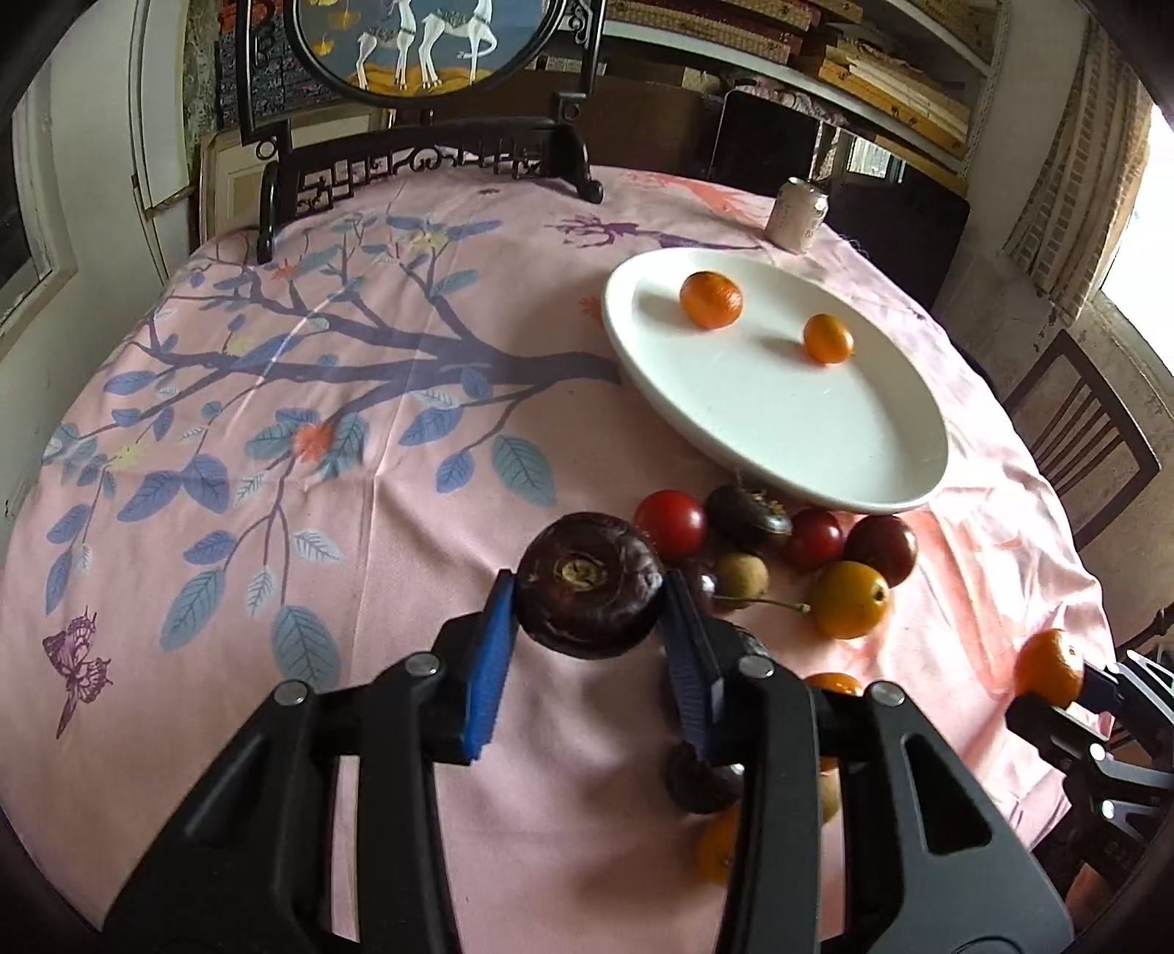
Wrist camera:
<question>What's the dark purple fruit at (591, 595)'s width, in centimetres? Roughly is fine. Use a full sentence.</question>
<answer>For the dark purple fruit at (591, 595), the width is 4 cm.</answer>
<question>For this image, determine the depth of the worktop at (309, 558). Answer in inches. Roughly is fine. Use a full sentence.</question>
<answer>In this image, the depth of the worktop at (309, 558) is roughly 6 in.</answer>
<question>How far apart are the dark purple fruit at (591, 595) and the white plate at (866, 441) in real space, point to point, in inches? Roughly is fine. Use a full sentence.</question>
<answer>As the crow flies, the dark purple fruit at (591, 595) to the white plate at (866, 441) is 9 in.</answer>
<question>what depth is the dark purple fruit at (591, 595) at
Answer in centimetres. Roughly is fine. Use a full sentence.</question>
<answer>The z-distance from the camera to the dark purple fruit at (591, 595) is 11 cm.</answer>
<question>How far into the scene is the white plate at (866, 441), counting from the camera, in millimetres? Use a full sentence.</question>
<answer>From where the picture was taken, the white plate at (866, 441) is about 257 mm away.</answer>
